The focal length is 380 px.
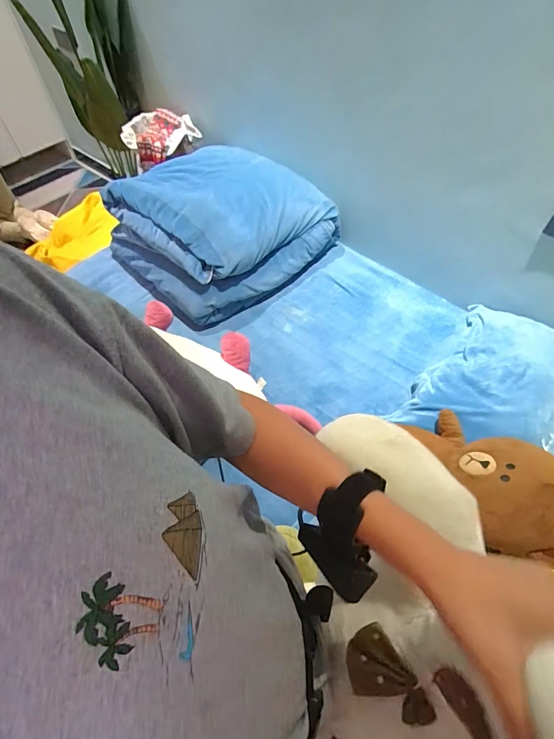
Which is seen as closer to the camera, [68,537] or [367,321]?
[68,537]

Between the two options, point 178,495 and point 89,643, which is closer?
point 89,643

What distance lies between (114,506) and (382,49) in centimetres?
105.0

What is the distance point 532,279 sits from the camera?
3.699 feet

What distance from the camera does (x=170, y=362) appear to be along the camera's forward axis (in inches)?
10.44

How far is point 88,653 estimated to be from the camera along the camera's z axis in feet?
0.479

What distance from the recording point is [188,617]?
18.2 cm

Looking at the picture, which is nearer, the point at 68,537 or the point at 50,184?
the point at 68,537

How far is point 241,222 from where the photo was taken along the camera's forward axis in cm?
118.9

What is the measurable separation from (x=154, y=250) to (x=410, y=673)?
125.7 cm

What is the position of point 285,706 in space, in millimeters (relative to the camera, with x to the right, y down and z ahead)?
(6, 240, 261)

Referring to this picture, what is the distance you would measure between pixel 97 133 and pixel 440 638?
238.8 cm

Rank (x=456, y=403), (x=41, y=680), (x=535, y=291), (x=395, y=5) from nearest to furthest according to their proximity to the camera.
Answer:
(x=41, y=680)
(x=395, y=5)
(x=456, y=403)
(x=535, y=291)

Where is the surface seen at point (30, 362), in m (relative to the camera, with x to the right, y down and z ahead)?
(-0.111, -0.003, 0.172)

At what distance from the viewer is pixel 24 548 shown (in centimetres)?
14.1

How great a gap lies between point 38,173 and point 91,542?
9.148 ft

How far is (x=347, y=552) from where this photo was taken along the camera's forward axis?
310 millimetres

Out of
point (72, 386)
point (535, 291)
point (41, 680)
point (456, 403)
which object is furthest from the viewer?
point (535, 291)

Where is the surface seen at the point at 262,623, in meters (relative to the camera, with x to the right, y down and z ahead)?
(-0.010, 0.171, 0.247)

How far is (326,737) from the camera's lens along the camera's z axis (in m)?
0.344

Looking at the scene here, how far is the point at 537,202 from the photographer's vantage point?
1.001 meters

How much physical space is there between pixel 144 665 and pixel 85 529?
0.065m

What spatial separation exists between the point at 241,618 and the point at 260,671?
49 millimetres
